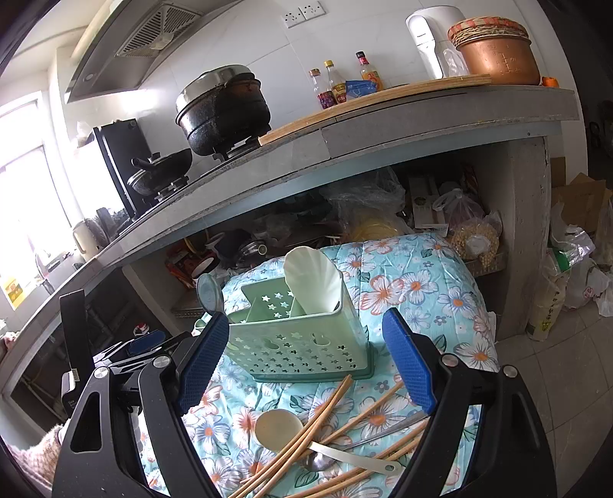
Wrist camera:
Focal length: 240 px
Query: Guess how far the scoop at column 313, row 282 is from the lens. No need to be exact. Write numbers in words.
Result: twenty-five centimetres
Query: What's the range from the camera to the cloth at column 417, row 284? No need to be exact. Write numbers in words.
Result: thirty-four centimetres
Query: Between the black cooking pot at column 222, row 112 and the cloth at column 417, row 284, how far is it? No need to be exact. Write numbers in words.
Result: sixty centimetres
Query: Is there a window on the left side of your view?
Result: Yes, there is.
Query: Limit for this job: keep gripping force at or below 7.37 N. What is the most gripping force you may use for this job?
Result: 7.37 N
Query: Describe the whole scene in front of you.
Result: You are in a kitchen, facing a work surface covered with a blue floral cloth that holds a green slotted basket, wooden sticks and several spoon-like utensils. Behind it, a grey counter carries pots, bottles and a copper-coloured pot, with bags and other items stored underneath. A range hood hangs above, and your black and blue gripper fingers are in the foreground.
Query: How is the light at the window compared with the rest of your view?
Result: Very bright and overexposed.
